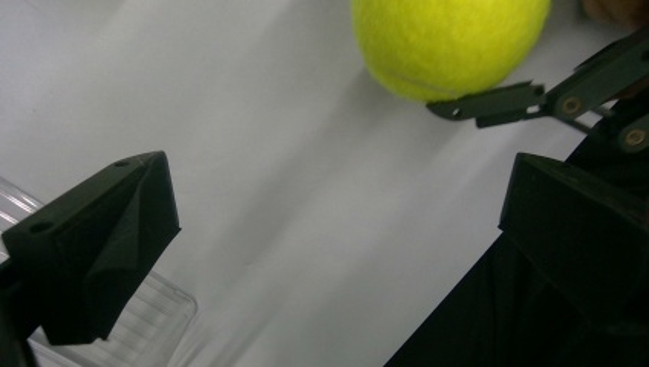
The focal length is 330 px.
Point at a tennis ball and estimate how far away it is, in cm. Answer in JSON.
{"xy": [443, 48], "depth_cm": 10.2}
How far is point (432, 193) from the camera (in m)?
0.202
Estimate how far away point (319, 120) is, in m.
0.189
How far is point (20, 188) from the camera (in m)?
0.181
